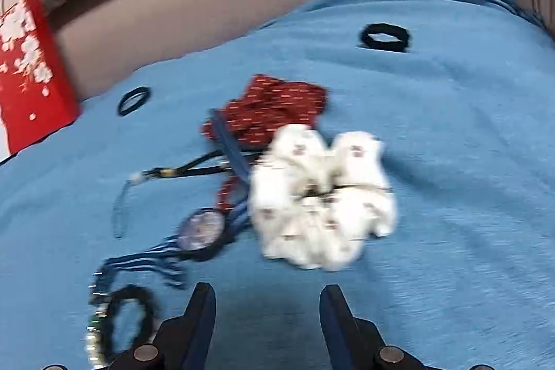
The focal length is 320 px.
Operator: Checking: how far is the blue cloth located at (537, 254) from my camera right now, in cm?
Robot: 13.7 cm.
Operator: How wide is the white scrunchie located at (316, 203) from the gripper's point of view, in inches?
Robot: 3.2 in.
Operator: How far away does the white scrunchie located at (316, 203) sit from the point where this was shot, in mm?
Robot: 177 mm.
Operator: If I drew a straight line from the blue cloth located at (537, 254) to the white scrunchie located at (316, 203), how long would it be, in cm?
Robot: 14.0 cm.
